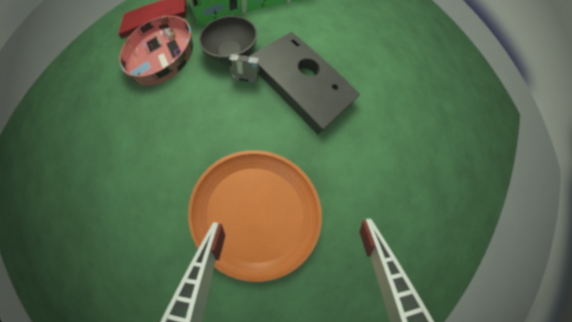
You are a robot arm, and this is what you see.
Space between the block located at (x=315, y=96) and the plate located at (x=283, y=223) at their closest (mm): 64
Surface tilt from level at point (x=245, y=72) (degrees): 90
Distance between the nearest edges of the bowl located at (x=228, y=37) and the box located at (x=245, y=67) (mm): 7
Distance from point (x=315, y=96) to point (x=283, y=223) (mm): 189
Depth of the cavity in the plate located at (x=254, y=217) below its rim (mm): 17
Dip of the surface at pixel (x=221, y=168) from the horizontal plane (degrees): 44
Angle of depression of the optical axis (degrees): 77
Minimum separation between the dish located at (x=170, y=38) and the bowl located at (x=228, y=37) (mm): 19
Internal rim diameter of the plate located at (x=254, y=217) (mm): 167
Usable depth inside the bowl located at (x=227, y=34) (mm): 37
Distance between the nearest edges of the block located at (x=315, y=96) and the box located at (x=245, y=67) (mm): 5
